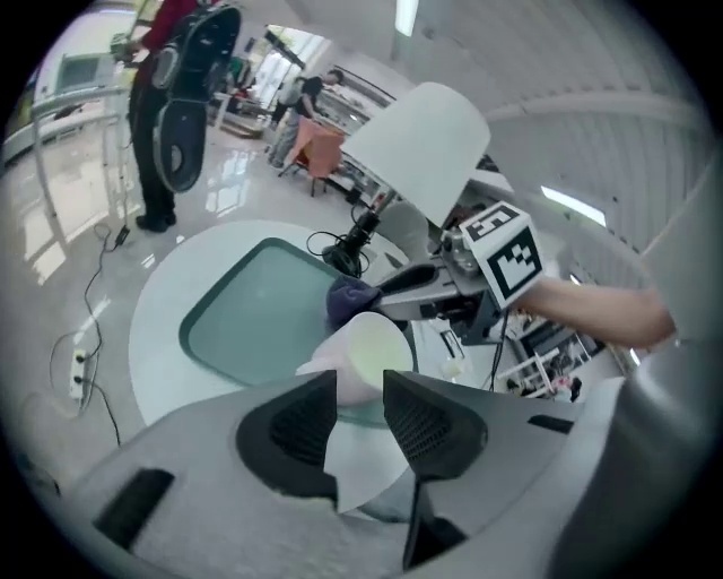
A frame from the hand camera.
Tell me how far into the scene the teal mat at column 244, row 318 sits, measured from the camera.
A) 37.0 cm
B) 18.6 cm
B

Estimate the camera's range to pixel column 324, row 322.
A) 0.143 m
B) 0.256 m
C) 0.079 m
B

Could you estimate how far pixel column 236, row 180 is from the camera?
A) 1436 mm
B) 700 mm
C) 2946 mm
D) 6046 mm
A

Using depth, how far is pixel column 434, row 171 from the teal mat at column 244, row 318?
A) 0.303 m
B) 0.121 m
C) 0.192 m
A

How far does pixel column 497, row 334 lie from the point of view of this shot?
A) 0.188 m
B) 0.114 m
A

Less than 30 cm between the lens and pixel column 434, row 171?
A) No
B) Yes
B

